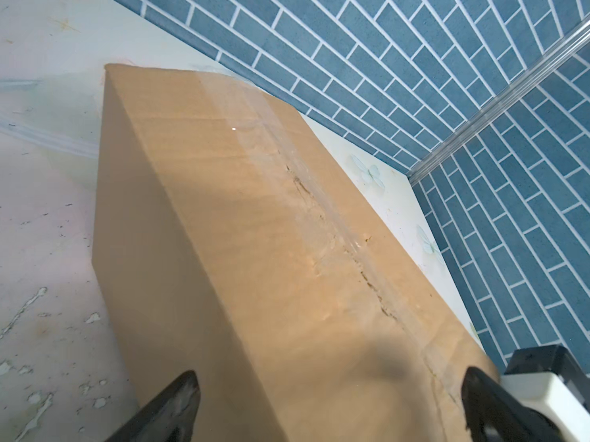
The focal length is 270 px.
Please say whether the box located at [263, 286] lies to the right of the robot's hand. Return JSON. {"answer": false}
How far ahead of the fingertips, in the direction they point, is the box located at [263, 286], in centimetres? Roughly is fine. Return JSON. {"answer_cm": 3}
